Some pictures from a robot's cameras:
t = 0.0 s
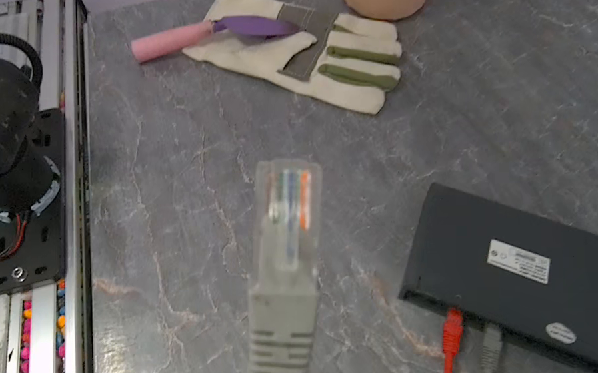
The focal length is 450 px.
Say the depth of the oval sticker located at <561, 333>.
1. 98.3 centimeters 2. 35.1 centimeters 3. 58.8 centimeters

2.

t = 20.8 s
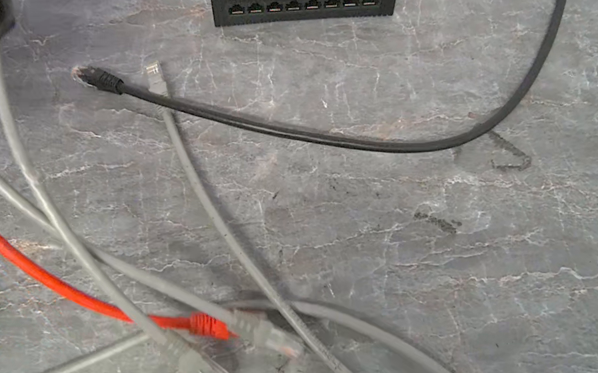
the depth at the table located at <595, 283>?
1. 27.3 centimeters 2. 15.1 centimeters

1.

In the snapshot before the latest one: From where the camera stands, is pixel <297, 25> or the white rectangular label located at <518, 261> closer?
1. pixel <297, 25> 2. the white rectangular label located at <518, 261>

2.

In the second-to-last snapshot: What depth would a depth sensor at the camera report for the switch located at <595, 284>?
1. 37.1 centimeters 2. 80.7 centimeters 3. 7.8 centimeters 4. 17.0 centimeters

1.

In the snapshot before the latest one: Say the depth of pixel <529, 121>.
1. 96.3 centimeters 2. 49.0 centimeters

2.

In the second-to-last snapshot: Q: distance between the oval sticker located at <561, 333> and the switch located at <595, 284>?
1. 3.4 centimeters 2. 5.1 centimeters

2.

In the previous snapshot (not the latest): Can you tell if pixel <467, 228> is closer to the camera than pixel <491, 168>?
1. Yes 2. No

1.

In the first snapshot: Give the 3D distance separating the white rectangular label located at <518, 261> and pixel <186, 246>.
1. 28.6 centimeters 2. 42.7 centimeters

1.

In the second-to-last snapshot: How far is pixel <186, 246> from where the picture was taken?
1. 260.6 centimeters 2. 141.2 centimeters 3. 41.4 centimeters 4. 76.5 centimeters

3.

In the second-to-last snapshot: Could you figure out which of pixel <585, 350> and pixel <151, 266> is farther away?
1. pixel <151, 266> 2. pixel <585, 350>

1.

